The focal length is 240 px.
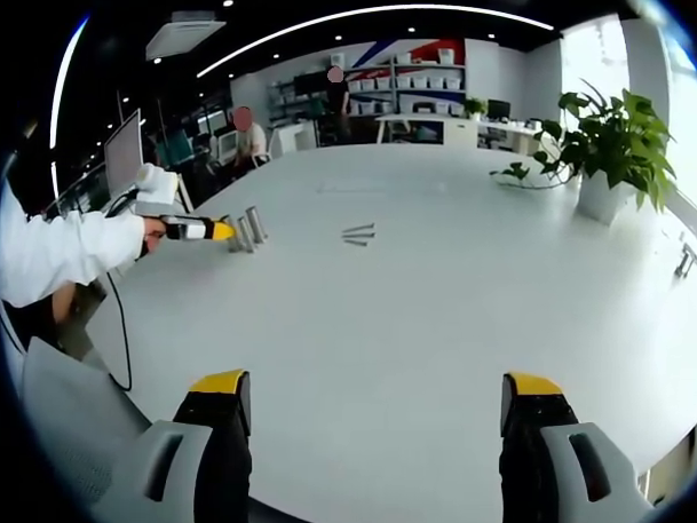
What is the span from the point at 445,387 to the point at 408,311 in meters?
0.094

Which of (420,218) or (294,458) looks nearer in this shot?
(294,458)

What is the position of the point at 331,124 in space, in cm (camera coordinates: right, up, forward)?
(-34.6, 251.4, 393.8)

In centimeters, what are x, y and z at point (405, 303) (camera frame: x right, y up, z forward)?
(6.2, -4.6, 25.8)

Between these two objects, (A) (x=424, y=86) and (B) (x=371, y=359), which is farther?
(A) (x=424, y=86)

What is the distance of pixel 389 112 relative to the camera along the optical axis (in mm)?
4714

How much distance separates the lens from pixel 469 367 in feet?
0.598

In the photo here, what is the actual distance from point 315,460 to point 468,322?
0.195 metres

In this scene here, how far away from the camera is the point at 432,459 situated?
126 millimetres

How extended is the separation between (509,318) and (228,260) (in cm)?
41.9

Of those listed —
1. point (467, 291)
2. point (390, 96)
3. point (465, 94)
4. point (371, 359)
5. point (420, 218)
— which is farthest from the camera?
point (390, 96)

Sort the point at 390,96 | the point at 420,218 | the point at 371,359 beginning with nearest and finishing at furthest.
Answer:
1. the point at 371,359
2. the point at 420,218
3. the point at 390,96

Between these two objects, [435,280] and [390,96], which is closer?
[435,280]

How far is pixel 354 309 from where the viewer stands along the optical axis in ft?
0.856

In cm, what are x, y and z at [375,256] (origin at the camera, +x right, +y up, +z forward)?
(3.8, 0.6, 33.3)

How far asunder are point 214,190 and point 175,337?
3.299m

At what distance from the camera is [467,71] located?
3511mm

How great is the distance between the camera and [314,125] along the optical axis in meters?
3.722

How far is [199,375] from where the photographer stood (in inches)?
8.13

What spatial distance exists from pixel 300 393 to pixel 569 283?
0.361m

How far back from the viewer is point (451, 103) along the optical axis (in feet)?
13.399

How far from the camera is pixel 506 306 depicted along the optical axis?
0.229m

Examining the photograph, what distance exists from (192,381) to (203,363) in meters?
0.026
